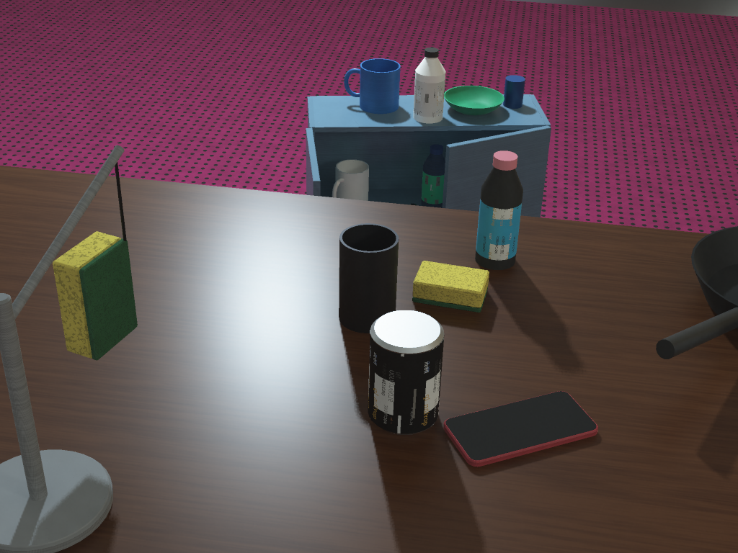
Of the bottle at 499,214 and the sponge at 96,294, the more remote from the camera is the bottle.
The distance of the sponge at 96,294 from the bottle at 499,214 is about fifty-four centimetres.
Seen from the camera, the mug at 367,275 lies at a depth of one hundred eighteen centimetres.
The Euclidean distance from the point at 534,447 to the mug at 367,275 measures twenty-eight centimetres.
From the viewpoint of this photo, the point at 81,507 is ninety-five centimetres away.
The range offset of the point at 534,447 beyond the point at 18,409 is fifteen centimetres.
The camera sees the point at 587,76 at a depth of four hundred fifty-eight centimetres.
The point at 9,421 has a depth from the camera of one hundred seven centimetres.
